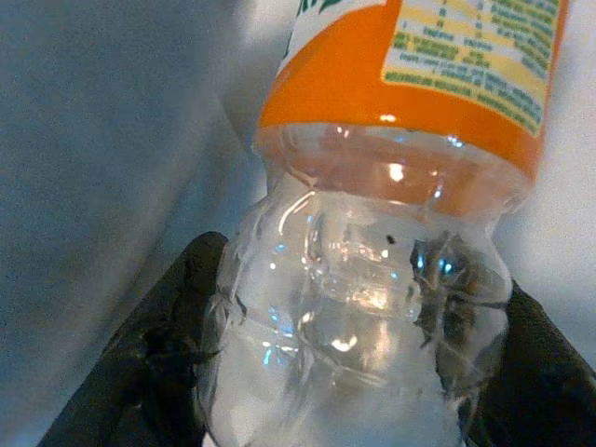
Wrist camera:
Q1. What's the distance from my viewpoint to the point at x=155, y=335 (millimeters)? Digits only.
A1. 64

Q2. What's the distance between the point at x=155, y=335 and the point at x=413, y=48 (millimeters)? Digits only.
A2. 65

Q3. Distance of the point at x=500, y=362 from the lens (millimeters)? Digits only.
A3. 70

Q4. At what distance from the camera does the point at x=343, y=72 appear (millimeters)? Digits only.
A4. 64

